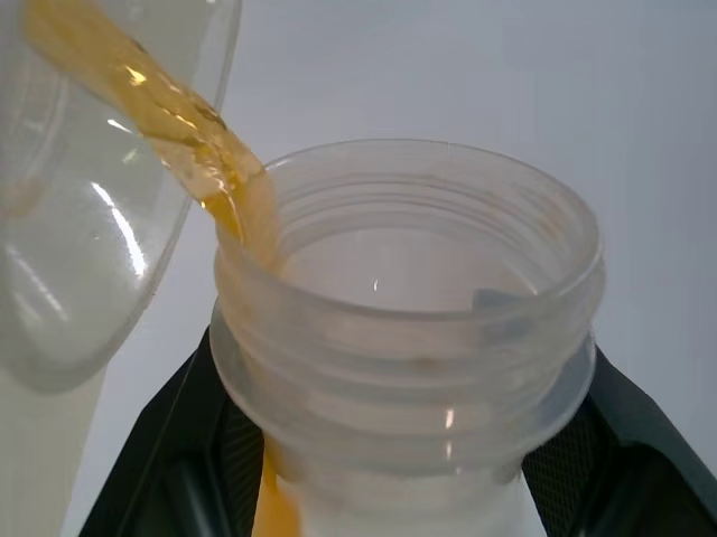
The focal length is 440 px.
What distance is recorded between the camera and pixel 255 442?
71mm

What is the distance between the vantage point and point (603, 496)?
6.4cm

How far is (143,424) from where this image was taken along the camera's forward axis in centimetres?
6.5

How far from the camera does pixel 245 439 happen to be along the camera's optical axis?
69 mm

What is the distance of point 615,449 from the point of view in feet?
0.20

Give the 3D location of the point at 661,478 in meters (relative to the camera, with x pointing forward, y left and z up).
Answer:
(0.060, -0.042, -0.029)

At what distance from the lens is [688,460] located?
0.06 meters

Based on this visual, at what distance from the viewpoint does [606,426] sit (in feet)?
0.20

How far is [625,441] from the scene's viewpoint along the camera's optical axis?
0.06 m

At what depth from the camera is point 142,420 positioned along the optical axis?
65 millimetres
